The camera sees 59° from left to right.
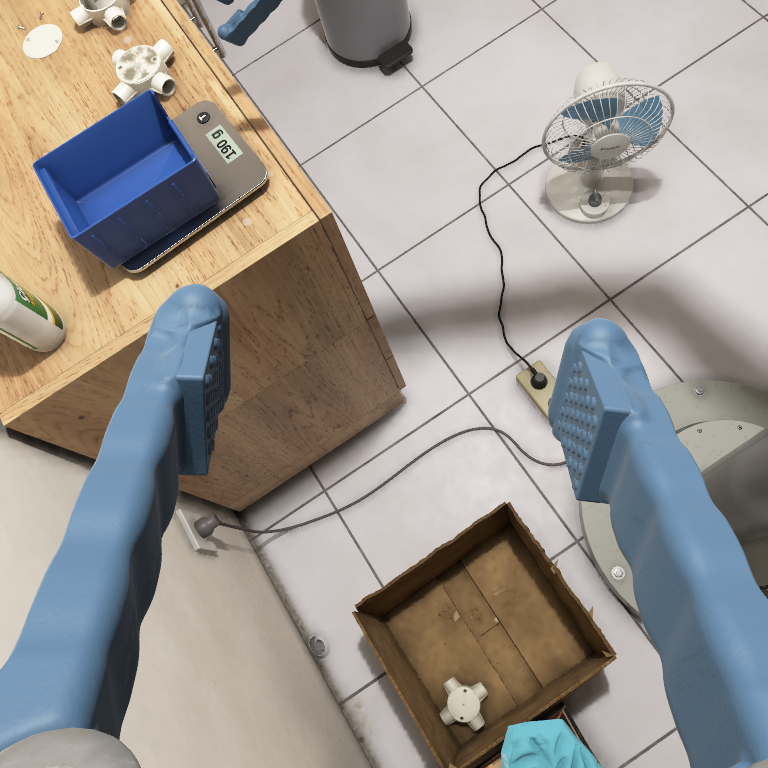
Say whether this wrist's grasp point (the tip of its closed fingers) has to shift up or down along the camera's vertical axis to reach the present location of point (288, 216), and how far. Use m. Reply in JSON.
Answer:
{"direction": "up", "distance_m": 0.205}

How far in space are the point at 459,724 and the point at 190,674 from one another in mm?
678

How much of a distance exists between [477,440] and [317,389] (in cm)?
45.2

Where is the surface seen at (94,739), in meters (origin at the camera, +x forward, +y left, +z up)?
(0.069, 0.029, -0.036)

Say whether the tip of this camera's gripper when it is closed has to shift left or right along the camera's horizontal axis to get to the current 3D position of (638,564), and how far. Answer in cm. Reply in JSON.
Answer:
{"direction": "right", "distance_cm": 4.4}

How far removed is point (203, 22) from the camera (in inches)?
45.82

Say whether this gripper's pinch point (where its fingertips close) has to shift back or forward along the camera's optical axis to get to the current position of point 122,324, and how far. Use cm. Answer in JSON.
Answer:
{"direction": "forward", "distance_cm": 66.9}

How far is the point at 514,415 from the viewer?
1544 mm

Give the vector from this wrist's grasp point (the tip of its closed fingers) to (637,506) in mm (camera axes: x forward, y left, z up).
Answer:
(-48, -45, -29)

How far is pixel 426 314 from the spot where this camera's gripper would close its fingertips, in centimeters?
149.2

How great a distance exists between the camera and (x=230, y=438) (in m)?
1.222

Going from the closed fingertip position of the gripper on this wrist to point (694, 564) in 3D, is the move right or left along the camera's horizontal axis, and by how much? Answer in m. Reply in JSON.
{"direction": "right", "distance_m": 0.046}

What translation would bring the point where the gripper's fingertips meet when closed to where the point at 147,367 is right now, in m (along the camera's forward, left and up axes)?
(-0.037, 0.052, -0.002)

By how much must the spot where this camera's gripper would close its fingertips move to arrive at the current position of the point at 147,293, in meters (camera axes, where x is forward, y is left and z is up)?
(0.677, 0.300, 0.108)

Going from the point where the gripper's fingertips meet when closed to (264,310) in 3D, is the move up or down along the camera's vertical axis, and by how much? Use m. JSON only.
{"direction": "up", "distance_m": 0.096}

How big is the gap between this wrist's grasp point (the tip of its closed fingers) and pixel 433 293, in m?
1.514

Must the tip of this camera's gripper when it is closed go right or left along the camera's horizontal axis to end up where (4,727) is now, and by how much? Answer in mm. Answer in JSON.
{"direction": "left", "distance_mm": 43}

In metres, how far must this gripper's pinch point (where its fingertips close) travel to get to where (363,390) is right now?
1.216

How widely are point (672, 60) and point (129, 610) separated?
6.693 feet

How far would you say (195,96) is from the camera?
0.940m
